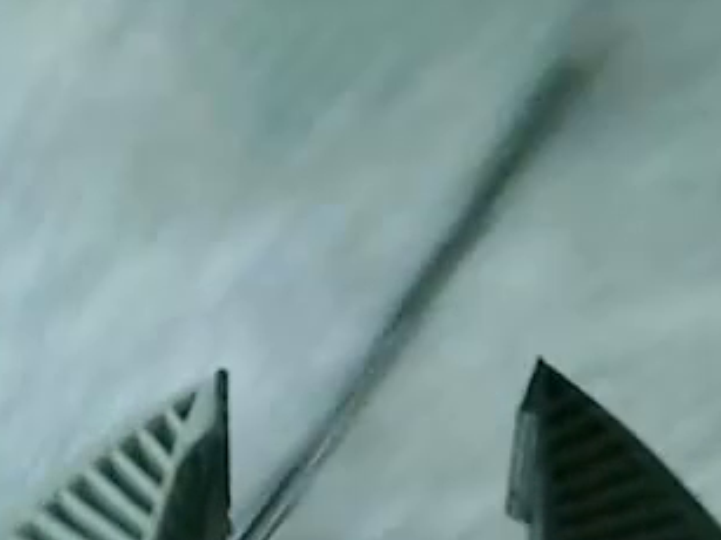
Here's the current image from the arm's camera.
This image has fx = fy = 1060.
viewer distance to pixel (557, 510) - 4 inches.
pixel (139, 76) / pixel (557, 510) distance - 3 inches.
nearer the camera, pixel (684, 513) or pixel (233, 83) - Pixel (684, 513).
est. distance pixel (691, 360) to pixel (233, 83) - 3 inches.
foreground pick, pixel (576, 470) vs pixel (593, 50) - Pixel (576, 470).
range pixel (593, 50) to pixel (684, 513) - 3 inches.
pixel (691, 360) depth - 7 inches.
